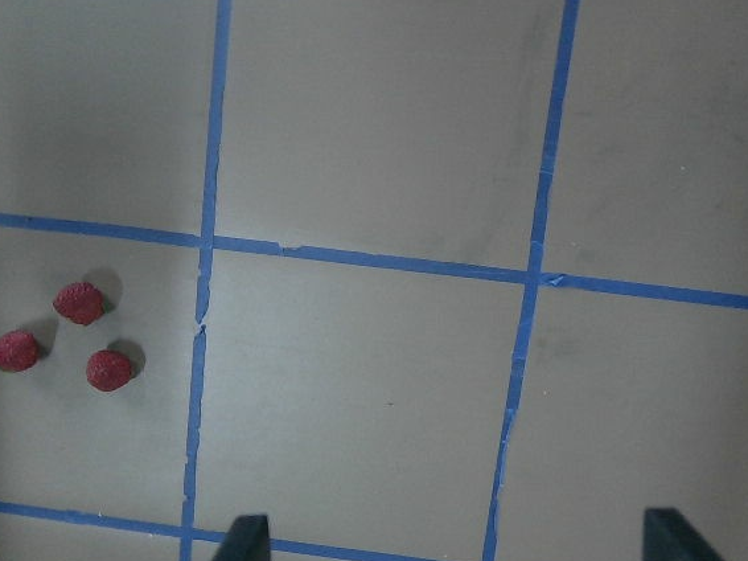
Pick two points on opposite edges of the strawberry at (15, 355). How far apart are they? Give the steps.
Physical size ≈ 3.0 cm
Edges: (15, 331), (15, 371)
Size in the image = 371 - 331 = 40 px
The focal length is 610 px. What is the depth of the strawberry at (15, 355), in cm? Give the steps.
Depth = focal length × physical size / size in the image = 610 × 3.0 / 40 = 45.8 cm
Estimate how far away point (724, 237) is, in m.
0.44
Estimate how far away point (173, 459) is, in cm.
48.5
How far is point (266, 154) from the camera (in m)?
0.45
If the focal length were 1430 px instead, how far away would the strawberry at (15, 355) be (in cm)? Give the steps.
Depth = focal length × physical size / size in the image = 1430 × 3.0 / 40 = 107.2 cm
